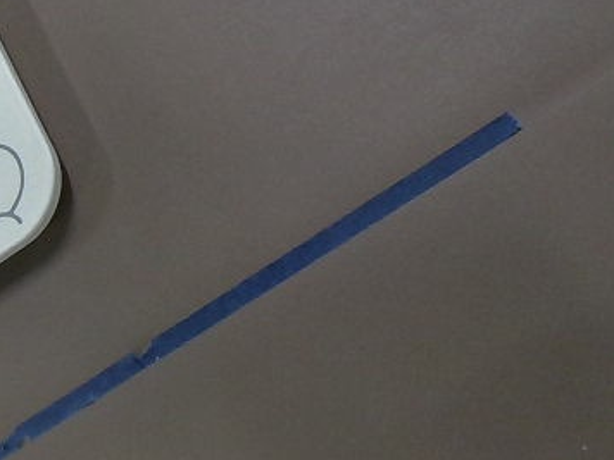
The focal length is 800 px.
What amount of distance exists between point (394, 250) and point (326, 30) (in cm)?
10.5

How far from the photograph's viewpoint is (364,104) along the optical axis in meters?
0.349

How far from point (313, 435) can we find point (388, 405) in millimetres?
35

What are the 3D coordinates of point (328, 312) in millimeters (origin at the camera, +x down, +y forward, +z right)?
(35, 340, 9)

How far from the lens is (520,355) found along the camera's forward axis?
0.317 metres

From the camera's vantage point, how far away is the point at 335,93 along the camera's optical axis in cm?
35.4

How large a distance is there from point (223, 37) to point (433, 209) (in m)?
0.129

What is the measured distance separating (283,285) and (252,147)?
6.5cm

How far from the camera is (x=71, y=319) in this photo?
372 mm

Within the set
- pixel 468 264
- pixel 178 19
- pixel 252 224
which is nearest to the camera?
pixel 468 264

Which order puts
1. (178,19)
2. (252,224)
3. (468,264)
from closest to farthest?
(468,264) < (252,224) < (178,19)

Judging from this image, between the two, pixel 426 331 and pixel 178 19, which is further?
pixel 178 19

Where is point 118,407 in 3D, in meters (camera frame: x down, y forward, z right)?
(0.080, 0.359, -0.085)

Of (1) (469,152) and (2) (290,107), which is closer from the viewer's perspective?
(1) (469,152)

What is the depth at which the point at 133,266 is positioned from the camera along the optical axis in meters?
0.367

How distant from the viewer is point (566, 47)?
1.082 ft

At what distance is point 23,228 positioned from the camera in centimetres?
38.1

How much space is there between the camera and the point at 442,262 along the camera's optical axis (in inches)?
13.00

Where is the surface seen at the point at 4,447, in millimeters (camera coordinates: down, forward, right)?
(102, 371, -142)

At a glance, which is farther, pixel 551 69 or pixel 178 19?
pixel 178 19

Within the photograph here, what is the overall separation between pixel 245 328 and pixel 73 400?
9.0 cm

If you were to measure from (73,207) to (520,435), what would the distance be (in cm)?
22.6

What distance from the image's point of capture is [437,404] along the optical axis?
0.322 m
